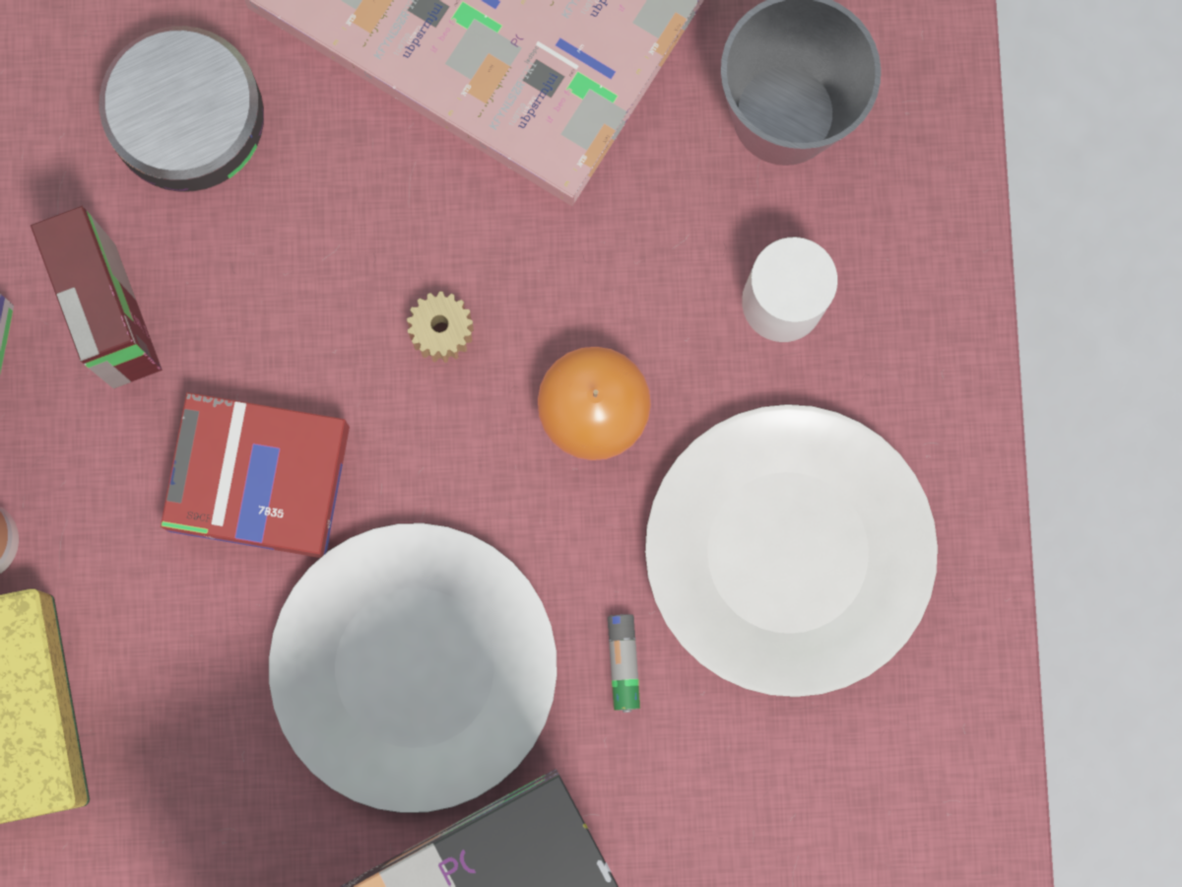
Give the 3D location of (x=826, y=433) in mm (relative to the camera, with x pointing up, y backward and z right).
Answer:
(6, -1176, 126)

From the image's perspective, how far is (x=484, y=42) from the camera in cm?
119.8

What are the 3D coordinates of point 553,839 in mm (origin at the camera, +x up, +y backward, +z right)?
(-160, -891, -15)

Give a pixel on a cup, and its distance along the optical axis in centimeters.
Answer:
[798, 78], 121.6 centimeters

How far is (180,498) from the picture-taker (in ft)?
3.779

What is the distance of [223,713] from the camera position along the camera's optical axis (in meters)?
1.166

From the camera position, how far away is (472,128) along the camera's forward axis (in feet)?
3.909

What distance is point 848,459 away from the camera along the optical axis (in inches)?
46.42

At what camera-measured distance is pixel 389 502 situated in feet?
3.882

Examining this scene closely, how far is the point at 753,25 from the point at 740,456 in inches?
8.97

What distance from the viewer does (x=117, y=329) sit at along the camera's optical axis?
3.621 feet

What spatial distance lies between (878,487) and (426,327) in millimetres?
256

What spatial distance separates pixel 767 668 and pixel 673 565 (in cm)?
7.4

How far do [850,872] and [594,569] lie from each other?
0.210m

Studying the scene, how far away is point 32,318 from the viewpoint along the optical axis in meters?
1.193

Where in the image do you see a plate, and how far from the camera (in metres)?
(413, 667), 1.167 metres
